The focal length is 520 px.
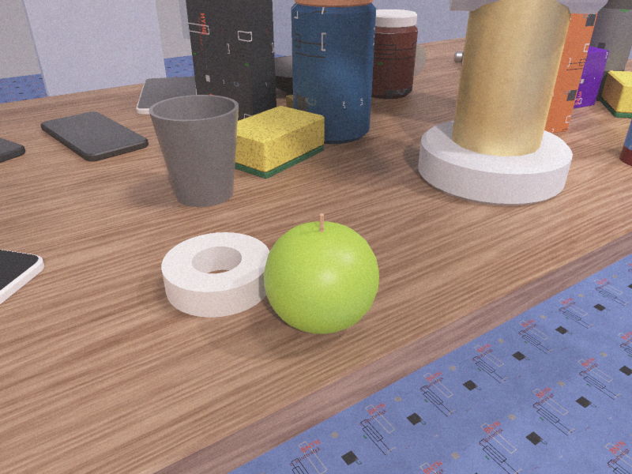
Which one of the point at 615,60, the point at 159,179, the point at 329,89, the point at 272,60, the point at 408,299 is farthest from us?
the point at 615,60

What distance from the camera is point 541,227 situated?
15.95 inches

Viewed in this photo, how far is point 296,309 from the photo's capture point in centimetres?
27.0

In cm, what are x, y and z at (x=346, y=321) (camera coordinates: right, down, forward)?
(1.6, 4.5, 27.7)

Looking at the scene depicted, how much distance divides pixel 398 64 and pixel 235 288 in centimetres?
48.3

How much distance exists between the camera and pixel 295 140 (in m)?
0.500

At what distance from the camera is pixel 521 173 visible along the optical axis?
0.418 metres

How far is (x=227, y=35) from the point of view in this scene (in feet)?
1.826

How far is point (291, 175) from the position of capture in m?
0.491

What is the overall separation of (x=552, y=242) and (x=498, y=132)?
105mm

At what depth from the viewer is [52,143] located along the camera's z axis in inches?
22.24

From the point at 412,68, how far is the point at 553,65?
31.2 centimetres

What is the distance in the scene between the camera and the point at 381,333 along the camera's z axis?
299 mm

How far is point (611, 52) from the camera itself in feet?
2.200

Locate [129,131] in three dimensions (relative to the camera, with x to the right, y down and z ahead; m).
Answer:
(-0.207, -0.117, 0.573)

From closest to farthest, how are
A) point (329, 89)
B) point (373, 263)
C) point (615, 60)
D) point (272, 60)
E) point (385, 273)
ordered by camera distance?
point (373, 263) → point (385, 273) → point (329, 89) → point (272, 60) → point (615, 60)

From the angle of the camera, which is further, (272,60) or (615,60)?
(615,60)

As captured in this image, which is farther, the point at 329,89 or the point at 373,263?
the point at 329,89

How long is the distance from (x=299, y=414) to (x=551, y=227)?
0.849ft

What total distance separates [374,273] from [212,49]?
40.6 cm

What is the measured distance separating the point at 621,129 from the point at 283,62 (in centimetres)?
46.9

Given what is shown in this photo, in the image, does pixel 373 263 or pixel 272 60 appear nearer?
pixel 373 263

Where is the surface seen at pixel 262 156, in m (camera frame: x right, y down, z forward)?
(-0.049, -0.073, 0.473)
